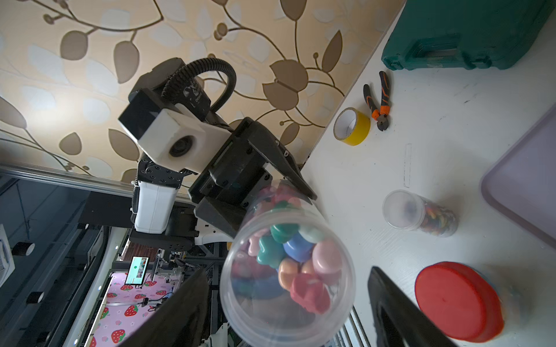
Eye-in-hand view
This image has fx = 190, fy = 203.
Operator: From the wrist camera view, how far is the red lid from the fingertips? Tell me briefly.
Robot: 224 mm.
